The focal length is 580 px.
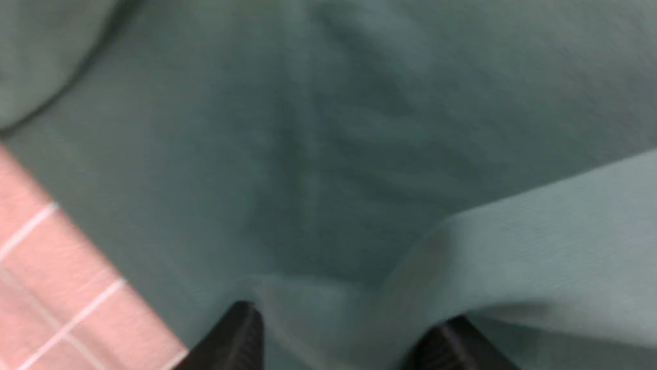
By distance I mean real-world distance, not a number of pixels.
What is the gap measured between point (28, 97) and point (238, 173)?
7.9cm

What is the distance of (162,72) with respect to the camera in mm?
191

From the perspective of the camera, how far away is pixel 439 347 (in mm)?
97

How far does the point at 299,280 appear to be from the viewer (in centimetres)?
20.7

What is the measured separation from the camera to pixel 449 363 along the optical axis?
91 mm

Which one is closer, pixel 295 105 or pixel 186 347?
pixel 295 105

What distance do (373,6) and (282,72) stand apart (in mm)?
34

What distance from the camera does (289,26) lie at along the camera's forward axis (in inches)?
7.00

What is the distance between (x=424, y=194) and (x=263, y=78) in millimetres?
63

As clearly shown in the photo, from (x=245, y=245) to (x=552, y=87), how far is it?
113mm

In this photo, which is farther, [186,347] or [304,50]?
[186,347]

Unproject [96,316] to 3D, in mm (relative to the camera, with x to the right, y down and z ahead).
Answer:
(-91, 52, 229)

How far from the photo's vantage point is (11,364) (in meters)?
0.24

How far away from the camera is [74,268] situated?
224 millimetres

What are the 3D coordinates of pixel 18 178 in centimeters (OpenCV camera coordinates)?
(-11.5, -0.2, 21.6)

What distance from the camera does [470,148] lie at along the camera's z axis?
0.18 metres

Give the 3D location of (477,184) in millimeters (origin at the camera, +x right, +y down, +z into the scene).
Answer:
(47, 0, 184)

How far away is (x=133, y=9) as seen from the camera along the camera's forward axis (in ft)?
0.61

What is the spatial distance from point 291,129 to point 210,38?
0.124 ft

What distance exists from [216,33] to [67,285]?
118mm

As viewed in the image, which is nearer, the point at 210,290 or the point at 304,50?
the point at 304,50
